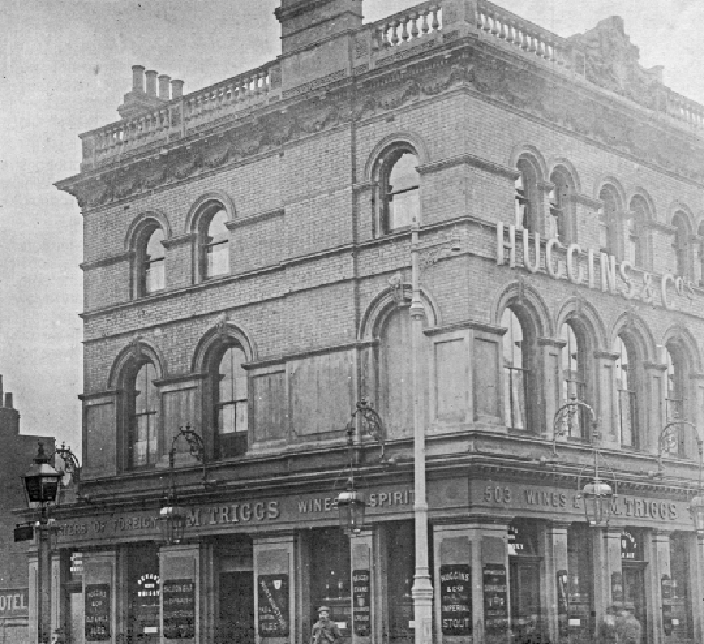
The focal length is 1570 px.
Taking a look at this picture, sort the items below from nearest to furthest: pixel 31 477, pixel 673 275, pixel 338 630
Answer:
pixel 31 477 → pixel 338 630 → pixel 673 275

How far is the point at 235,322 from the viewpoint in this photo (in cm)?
3240

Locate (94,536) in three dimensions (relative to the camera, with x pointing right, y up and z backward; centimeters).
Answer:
(-562, -468, -3419)

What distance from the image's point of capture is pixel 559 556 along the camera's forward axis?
2904 cm

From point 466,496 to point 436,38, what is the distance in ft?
27.5

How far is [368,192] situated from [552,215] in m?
3.60

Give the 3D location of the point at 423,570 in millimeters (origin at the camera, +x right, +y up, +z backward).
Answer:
(1119, -3911, -24745)

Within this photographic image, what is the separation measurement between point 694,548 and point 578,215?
24.7 ft

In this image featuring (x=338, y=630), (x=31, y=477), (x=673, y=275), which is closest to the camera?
(x=31, y=477)

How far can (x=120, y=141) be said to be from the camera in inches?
1388

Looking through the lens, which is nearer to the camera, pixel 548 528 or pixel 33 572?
pixel 548 528

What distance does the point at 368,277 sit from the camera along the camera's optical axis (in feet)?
98.1

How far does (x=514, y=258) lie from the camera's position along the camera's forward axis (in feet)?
95.5

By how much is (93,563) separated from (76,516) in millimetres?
1144

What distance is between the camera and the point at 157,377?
34.1 meters

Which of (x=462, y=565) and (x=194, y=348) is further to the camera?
(x=194, y=348)

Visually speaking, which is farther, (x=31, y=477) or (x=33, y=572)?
(x=33, y=572)

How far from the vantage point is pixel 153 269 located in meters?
34.6

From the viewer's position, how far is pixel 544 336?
29.7 meters

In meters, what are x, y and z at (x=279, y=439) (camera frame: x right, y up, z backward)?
(-1.43, -2.34, -31.07)

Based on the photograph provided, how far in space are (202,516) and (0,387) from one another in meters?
5.04

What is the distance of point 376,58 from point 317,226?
3445mm

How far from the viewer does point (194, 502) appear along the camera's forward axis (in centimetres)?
3211
